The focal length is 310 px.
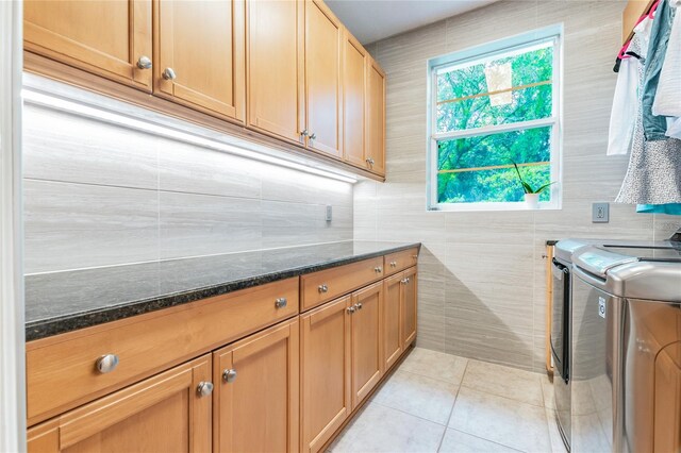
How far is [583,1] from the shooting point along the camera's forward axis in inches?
77.0

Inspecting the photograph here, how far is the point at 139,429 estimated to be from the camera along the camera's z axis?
0.69 metres

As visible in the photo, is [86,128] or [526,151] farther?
[526,151]

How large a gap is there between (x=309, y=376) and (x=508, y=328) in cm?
163

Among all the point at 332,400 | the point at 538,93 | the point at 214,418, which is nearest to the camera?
the point at 214,418

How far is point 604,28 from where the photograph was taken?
191 centimetres

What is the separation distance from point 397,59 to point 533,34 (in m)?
0.95

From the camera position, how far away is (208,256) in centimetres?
147

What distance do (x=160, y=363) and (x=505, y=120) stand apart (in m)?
2.53

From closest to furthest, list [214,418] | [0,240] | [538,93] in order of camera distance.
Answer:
[0,240]
[214,418]
[538,93]

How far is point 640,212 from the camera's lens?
163cm

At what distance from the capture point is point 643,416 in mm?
854

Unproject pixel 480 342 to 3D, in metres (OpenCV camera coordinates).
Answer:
(1.02, 0.85, 2.28)

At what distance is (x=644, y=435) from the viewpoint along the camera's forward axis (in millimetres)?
850

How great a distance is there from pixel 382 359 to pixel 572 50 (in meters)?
2.27

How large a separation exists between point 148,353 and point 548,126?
254 cm

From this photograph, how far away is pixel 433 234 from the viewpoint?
2.41m

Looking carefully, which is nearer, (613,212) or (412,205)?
(613,212)

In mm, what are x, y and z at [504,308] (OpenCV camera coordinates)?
(1155, 579, 2199)

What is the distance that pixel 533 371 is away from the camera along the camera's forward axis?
2.12 meters

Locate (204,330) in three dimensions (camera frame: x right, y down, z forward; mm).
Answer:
(-351, 268, 809)

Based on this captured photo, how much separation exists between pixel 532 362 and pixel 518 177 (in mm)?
1281
